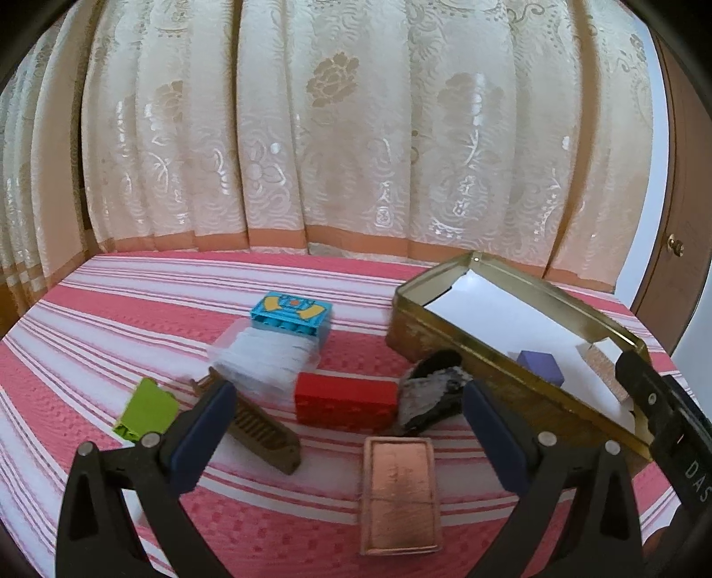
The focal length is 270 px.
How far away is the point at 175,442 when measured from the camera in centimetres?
6.2

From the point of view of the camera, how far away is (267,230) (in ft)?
1.25

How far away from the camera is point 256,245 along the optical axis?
398 mm

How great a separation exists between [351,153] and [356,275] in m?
0.17

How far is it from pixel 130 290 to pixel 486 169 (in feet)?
1.73

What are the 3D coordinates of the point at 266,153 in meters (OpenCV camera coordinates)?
(-0.107, -0.198, 0.306)

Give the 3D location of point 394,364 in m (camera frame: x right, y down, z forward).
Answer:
(0.040, 0.052, 0.227)

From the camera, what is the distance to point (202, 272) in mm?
342

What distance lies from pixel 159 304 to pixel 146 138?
0.28m

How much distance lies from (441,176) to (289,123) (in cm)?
22.1

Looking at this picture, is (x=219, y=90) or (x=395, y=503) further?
(x=219, y=90)

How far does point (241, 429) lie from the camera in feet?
0.48

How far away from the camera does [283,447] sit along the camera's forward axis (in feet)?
0.46

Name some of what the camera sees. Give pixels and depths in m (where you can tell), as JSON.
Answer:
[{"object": "gold tin", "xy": [502, 359], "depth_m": 0.163}, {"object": "red brick", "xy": [345, 400], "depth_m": 0.155}, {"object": "black clip", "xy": [434, 395], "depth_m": 0.162}, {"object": "brown comb", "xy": [263, 434], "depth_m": 0.147}, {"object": "clear packet", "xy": [266, 358]}, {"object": "purple block", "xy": [540, 366], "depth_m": 0.190}]

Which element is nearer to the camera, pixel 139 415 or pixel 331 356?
pixel 139 415

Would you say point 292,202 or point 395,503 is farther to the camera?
point 292,202

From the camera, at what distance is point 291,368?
0.19m

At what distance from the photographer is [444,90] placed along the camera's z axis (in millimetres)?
264
